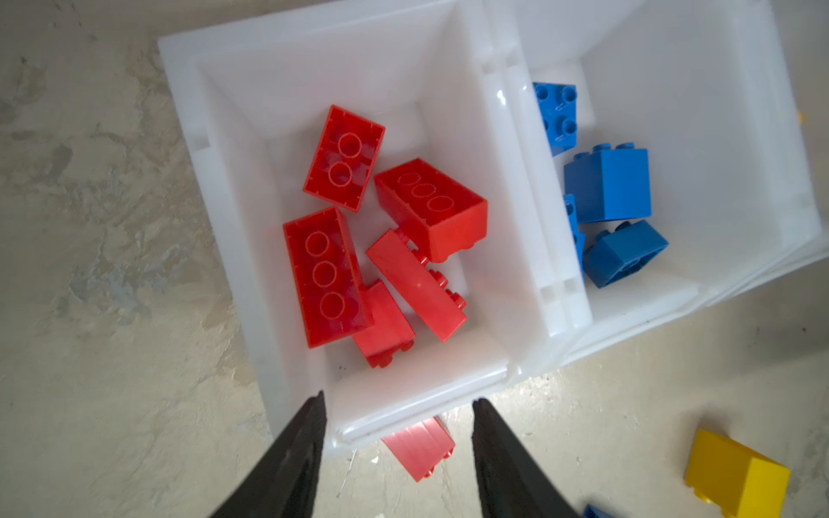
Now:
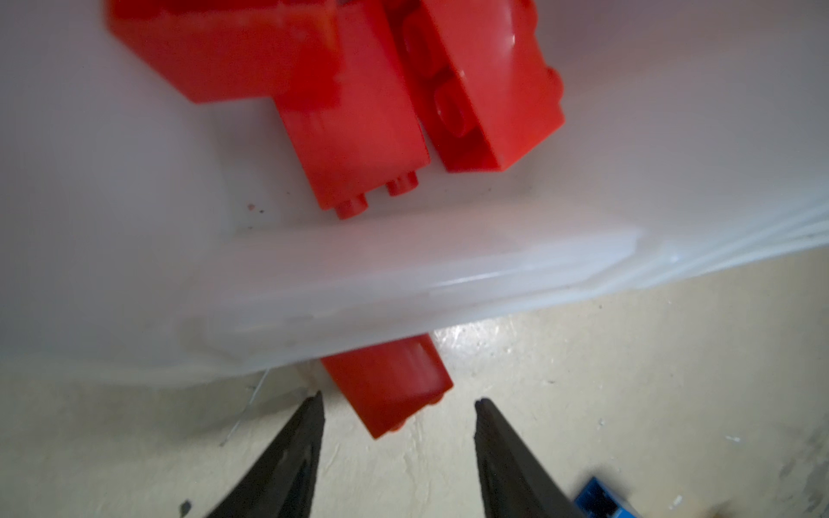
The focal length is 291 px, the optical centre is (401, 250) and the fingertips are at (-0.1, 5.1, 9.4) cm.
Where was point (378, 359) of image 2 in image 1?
[411, 435]
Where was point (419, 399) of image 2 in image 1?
[439, 454]
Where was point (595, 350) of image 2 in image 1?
[554, 407]
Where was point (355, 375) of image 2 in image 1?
[400, 445]
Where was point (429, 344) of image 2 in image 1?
[440, 421]
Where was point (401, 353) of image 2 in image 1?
[424, 429]
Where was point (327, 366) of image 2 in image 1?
[385, 443]
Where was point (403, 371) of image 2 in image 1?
[427, 439]
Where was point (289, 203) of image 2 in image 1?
[356, 362]
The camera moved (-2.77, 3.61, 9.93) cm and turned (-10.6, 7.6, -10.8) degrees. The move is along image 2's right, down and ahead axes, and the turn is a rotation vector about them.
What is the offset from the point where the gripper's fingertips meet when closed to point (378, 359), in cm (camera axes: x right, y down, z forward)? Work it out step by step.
In image 1: (411, 435)
Lens distortion: small, but non-square pixels can throw off triangulation
Depth ≈ 9.0 cm
Right of the camera ≈ -0.7 cm
Down from the camera ≈ 3.2 cm
From the fingertips = (right, down, depth) − fingertips = (-0.7, 3.2, 9.0) − (-0.1, 5.1, 9.4) = (-0.6, -1.9, -0.4) cm
Is that point where the fingertips would close? no
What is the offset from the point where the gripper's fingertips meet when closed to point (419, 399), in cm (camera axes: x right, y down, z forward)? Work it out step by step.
In image 1: (439, 454)
Lens distortion: small, but non-square pixels can throw off triangulation
Depth ≈ 9.7 cm
Right of the camera ≈ 0.6 cm
Down from the camera ≈ 4.6 cm
From the fingertips = (right, down, depth) − fingertips = (0.6, 4.6, 9.7) − (-0.1, 5.1, 9.4) = (0.7, -0.5, 0.3) cm
Is that point where the fingertips would close? yes
